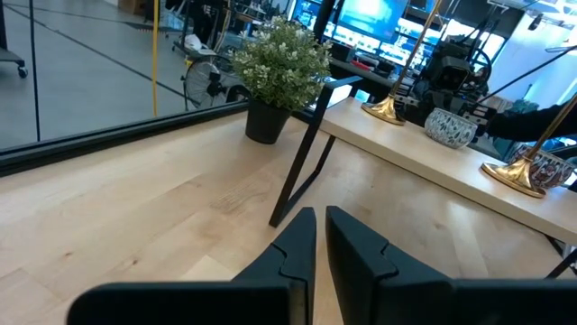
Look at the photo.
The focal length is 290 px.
nearer to lens (the spot at pixel <123, 102> / the spot at pixel <233, 183>) ... the spot at pixel <233, 183>
camera-to-spot at pixel <240, 111> distance ... 66.4 centimeters
the spot at pixel <303, 40> distance from lens ... 48.0 centimeters
greater camera distance (the spot at pixel <340, 69>, the spot at pixel <288, 216>) ... the spot at pixel <340, 69>
camera range to the spot at pixel <440, 50> ... 55.1 centimeters
the spot at pixel <233, 183>–the spot at pixel <440, 50> distance ... 46.1 centimeters
